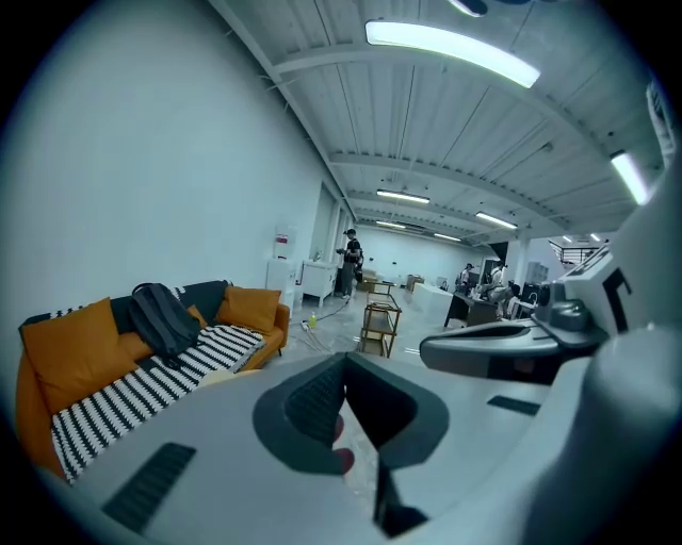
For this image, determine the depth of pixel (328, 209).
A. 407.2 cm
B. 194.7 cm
A
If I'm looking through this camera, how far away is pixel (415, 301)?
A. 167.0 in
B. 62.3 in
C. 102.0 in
A
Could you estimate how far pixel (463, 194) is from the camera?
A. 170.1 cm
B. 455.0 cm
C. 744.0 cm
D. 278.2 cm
D
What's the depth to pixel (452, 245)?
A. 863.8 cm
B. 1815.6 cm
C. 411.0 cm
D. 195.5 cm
C
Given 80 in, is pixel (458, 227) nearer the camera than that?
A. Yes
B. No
B
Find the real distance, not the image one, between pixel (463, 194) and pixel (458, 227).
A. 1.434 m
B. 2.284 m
A
